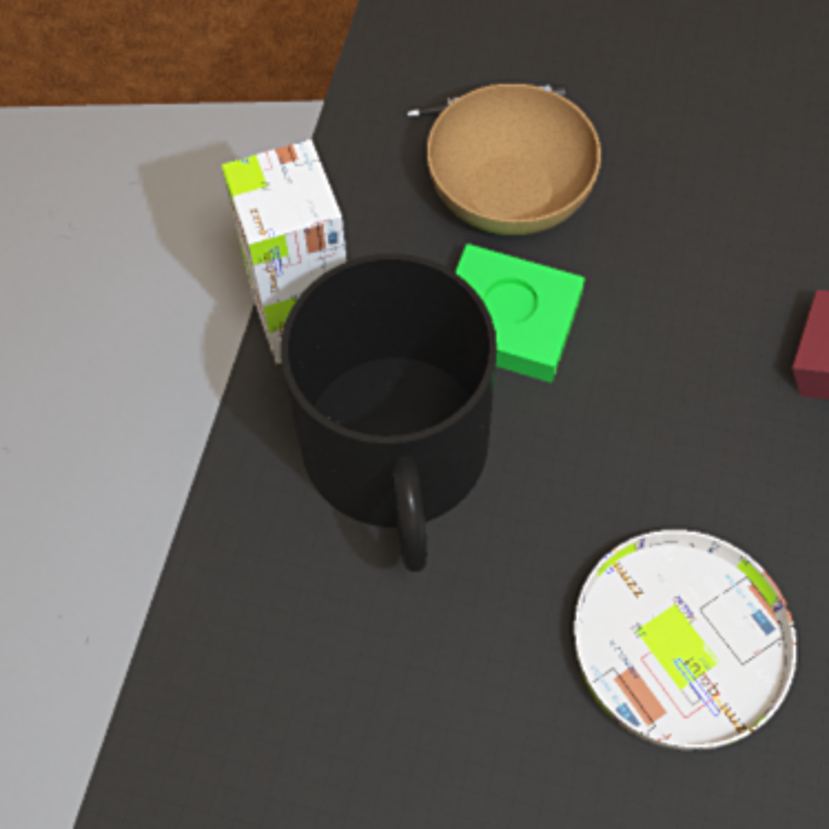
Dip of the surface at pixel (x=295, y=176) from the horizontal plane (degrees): 0
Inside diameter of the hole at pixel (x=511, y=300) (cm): 2.6
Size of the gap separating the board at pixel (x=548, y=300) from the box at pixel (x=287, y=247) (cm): 3.9
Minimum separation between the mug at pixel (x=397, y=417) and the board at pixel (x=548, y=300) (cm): 0.8
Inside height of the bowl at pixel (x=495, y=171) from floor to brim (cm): 3.2
